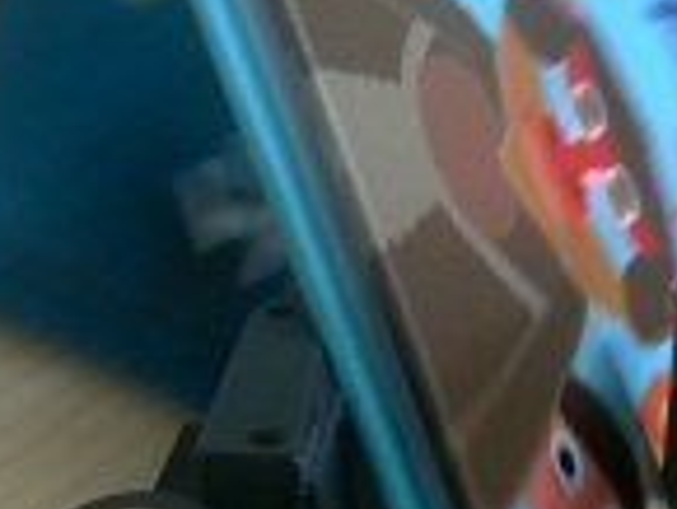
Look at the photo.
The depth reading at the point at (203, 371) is 18.2 cm.
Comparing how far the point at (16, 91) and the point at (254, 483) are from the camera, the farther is the point at (16, 91).
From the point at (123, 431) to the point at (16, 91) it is 6.3 cm.
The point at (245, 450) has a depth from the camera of 7.4 cm.
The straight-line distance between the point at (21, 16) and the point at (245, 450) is 12.9 cm.
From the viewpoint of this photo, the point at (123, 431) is 19.1 cm away.
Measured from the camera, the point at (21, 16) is 18.1 cm away.
